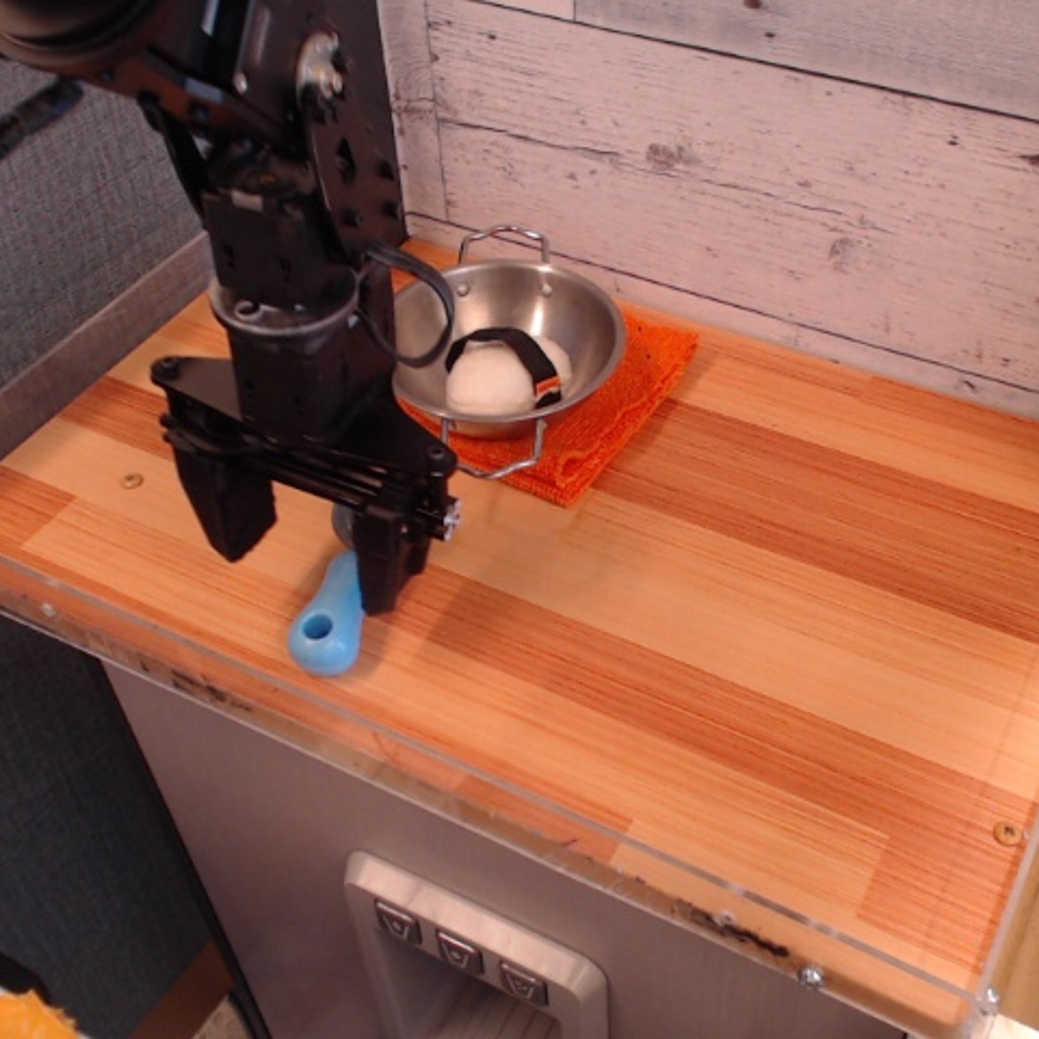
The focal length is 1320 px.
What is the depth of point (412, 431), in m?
0.388
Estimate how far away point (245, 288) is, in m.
0.349
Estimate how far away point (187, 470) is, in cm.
40.8
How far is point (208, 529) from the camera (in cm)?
42.6
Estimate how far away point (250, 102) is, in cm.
28.1
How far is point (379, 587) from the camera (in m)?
0.409
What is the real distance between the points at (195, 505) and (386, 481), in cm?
7.3
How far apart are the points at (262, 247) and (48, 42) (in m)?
0.107
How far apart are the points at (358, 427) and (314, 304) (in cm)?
5.1
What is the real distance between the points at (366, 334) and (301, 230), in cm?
5.6
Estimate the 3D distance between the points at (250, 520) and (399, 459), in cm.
8.5
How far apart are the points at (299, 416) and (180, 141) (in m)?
0.082
